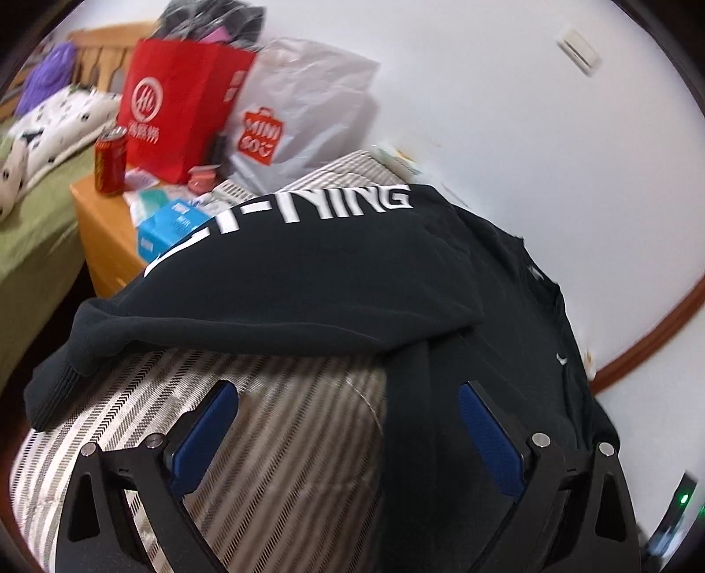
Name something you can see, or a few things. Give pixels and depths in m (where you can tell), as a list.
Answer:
- red bag (176, 106): 0.271 m
- wooden bedside table (102, 221)
- blue pack (170, 226): 0.270 m
- red can (109, 161)
- white bag (299, 114): 0.339 m

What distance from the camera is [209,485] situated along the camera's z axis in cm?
9.0

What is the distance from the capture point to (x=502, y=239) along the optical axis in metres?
0.443

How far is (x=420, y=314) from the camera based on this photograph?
205mm

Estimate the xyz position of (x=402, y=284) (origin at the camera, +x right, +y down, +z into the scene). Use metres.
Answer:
(0.045, -0.017, 0.220)

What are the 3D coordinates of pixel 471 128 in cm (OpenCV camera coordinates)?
(22.0, -31.2, 37.0)

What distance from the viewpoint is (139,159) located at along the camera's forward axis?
0.328 m

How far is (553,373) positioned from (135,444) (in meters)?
0.509

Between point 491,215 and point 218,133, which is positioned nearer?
point 218,133

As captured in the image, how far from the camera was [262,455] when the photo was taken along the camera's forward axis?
111mm

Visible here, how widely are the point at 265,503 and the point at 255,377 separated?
66 mm

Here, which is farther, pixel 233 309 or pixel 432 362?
pixel 432 362

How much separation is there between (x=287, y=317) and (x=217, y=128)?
0.415m

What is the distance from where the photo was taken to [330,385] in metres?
0.155

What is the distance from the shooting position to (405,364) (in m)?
0.179

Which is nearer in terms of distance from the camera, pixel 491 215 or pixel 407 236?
pixel 407 236

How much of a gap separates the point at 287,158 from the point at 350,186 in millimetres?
162

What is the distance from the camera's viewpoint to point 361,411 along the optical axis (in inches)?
6.09
